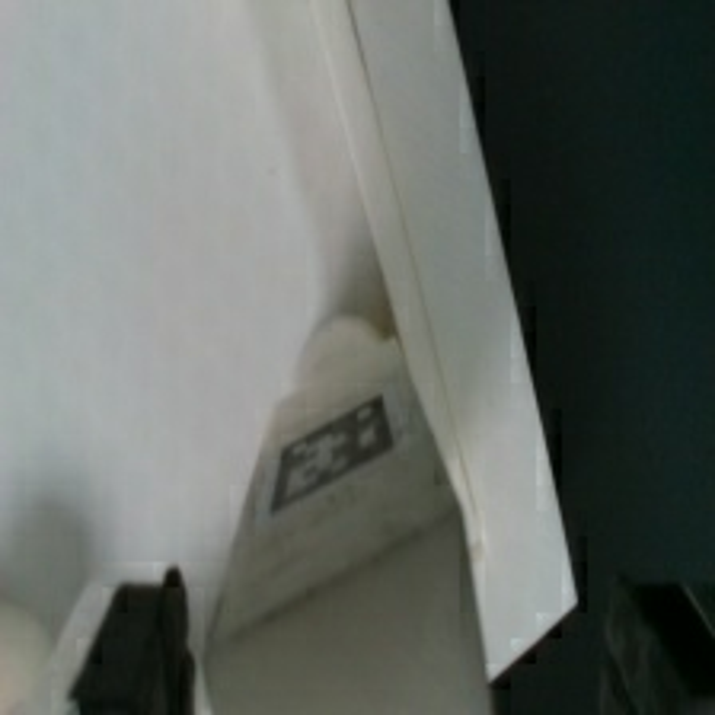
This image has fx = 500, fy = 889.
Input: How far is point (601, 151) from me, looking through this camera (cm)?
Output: 14.8 cm
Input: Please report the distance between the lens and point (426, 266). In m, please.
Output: 0.122 m
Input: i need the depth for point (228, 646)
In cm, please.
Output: 6.2 cm
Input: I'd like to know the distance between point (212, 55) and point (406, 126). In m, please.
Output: 0.056 m
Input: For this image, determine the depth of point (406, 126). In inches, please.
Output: 4.6 in
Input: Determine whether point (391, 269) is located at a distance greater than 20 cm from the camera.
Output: no
